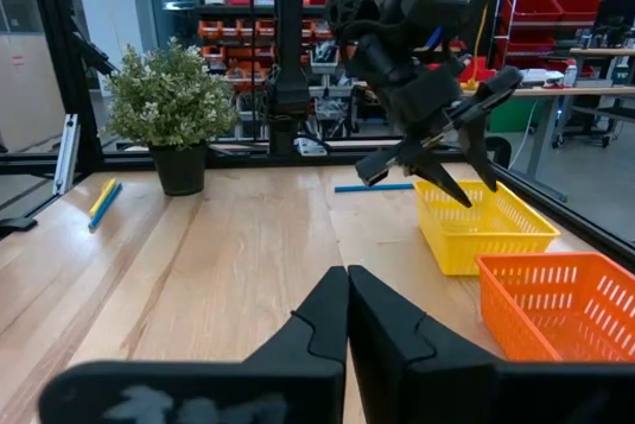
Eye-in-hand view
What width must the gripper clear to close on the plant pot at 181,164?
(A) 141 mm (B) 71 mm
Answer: (B) 71 mm
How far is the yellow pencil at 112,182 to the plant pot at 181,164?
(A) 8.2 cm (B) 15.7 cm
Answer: (B) 15.7 cm
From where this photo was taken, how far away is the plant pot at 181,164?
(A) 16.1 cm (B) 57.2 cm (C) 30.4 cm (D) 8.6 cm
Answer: (B) 57.2 cm
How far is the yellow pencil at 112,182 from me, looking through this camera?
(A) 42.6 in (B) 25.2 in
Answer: (B) 25.2 in
